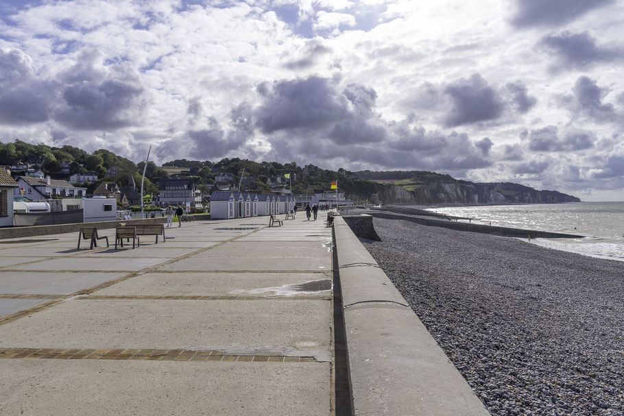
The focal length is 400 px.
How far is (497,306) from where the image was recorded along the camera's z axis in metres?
7.56

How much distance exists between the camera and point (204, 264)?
9445 mm

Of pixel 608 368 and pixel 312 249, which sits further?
pixel 312 249

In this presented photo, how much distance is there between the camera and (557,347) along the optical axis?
548 centimetres

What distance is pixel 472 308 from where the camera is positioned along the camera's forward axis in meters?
7.00

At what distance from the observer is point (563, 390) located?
3986 mm

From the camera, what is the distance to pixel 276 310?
5379mm

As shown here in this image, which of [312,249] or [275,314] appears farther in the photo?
[312,249]

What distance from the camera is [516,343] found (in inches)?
212

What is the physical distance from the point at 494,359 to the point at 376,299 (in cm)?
148

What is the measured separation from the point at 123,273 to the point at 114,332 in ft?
13.4

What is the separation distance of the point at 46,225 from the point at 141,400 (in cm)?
2088

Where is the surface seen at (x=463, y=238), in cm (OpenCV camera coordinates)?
(1158, 231, 3034)

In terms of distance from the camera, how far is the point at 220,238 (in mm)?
16234

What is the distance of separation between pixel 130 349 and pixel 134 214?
103 ft

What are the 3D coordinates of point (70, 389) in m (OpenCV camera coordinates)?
(-1.92, 1.44, 3.14)

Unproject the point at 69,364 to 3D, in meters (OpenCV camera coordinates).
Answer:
(-2.23, 1.44, 3.65)

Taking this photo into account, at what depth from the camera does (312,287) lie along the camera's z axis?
6.77 m

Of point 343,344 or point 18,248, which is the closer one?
point 343,344

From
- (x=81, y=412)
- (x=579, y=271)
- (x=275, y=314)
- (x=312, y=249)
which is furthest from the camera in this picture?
(x=579, y=271)

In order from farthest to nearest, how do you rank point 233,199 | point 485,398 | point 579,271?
1. point 233,199
2. point 579,271
3. point 485,398

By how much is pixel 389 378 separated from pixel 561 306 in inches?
305

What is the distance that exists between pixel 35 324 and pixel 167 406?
3073mm
